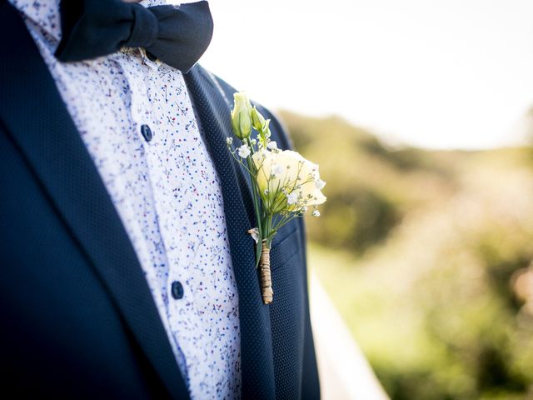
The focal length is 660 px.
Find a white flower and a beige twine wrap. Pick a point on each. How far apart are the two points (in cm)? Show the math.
White flower: pixel (287, 181), depth ≈ 38.4 cm
Beige twine wrap: pixel (266, 274), depth ≈ 39.3 cm
Difference across the image ≈ 5.7 cm
Depth difference = 39.3 - 38.4 = 0.9 cm
Total distance = √(difference across the image² + depth difference²) = √(5.7² + 0.9²) = 5.8 cm
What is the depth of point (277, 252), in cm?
42.4
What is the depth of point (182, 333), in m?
0.35
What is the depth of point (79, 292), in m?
0.32
